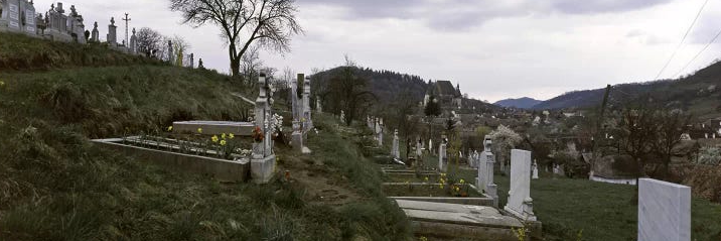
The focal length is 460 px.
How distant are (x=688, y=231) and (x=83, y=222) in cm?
377

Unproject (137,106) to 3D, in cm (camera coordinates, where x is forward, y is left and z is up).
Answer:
(997, 484, 31)

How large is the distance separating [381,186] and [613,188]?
13.9 metres

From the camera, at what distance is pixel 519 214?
8.95m

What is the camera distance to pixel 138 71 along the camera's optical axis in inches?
480

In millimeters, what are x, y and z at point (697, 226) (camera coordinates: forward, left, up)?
(10190, -7530, -2364)

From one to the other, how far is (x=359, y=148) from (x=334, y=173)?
35.6 feet

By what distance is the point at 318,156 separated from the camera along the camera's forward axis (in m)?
10.5

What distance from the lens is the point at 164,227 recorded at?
12.7 ft

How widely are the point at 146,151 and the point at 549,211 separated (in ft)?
33.0

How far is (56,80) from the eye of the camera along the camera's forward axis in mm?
8130

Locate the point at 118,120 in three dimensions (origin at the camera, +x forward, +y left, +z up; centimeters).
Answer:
(887, 467, 0)

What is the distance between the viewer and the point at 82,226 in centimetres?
327

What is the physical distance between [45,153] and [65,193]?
109 centimetres

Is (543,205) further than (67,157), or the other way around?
(543,205)

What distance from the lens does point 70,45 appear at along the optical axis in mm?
13402

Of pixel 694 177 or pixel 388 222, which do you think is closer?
pixel 388 222

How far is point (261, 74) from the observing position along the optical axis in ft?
26.2

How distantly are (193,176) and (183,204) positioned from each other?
5.84 ft

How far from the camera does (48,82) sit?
7.92 metres

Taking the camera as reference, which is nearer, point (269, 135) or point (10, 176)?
point (10, 176)

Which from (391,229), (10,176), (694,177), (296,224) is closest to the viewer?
(10,176)

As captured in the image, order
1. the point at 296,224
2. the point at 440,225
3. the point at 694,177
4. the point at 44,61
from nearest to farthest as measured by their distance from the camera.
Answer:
the point at 296,224 → the point at 440,225 → the point at 44,61 → the point at 694,177
